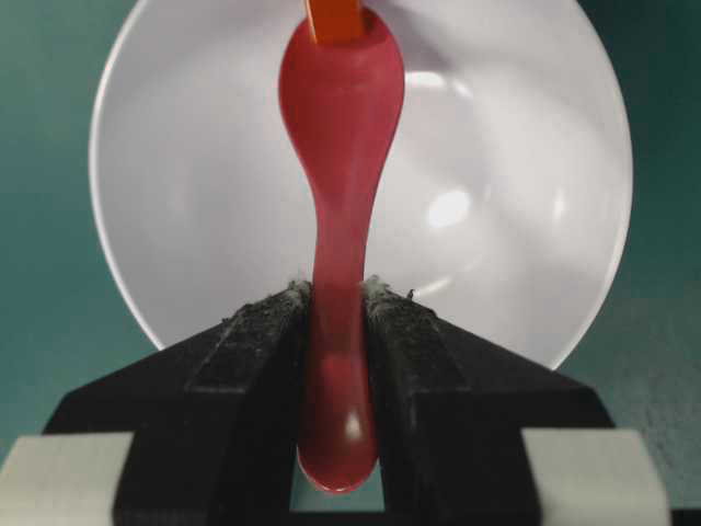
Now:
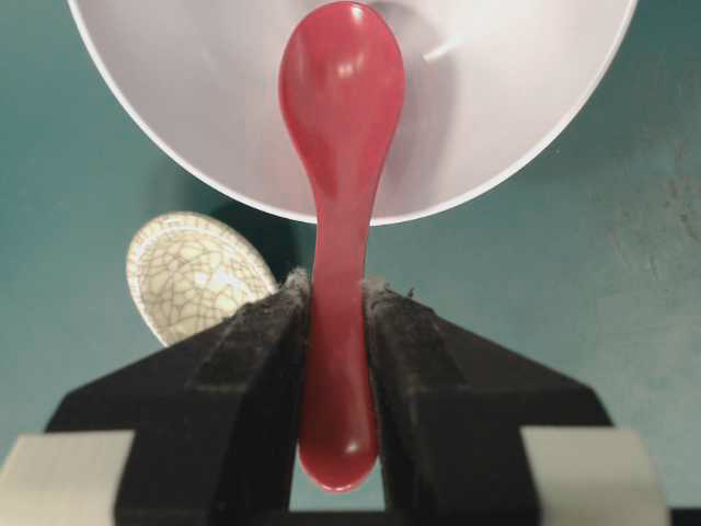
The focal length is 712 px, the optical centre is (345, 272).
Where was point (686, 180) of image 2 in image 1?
[662, 408]
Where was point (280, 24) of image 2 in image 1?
[288, 239]
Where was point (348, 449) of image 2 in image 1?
moved
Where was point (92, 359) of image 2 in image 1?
out of view
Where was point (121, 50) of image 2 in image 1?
[139, 262]
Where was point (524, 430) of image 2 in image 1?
on the gripper
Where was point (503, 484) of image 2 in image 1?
on the gripper
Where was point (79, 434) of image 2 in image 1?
on the gripper
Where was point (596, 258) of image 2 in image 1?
hidden
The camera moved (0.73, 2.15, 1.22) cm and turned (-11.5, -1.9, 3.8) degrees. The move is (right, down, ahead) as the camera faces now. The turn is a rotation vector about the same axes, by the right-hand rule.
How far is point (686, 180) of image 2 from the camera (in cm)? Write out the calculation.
Same point in image 1: (662, 408)
Lens distortion: small
Without the rotation = (662, 408) rotated by (11.5, 1.9, -3.8) degrees = (689, 243)
Shift in y = 243 - 180 = 63 px
Pixels from centre = 243 - 272 = -29 px
Depth = (focal length * move down - pixels from centre * move ahead) / shift = (712 * 2.15 - (-29) * 1.22) / 63 = (1530.8 - (-35.38)) / 63 = 1566.18 / 63 = 24.9 cm
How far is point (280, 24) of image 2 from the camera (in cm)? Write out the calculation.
Same point in image 1: (288, 239)
Lens distortion: small
Without the rotation = (288, 239) rotated by (11.5, 1.9, -3.8) degrees = (303, 96)
Shift in y = 96 - 24 = 72 px
Pixels from centre = 96 - 272 = -176 px
Depth = (focal length * move down - pixels from centre * move ahead) / shift = (712 * 2.15 - (-176) * 1.22) / 72 = (1530.8 - (-214.72)) / 72 = 1745.52 / 72 = 24.2 cm
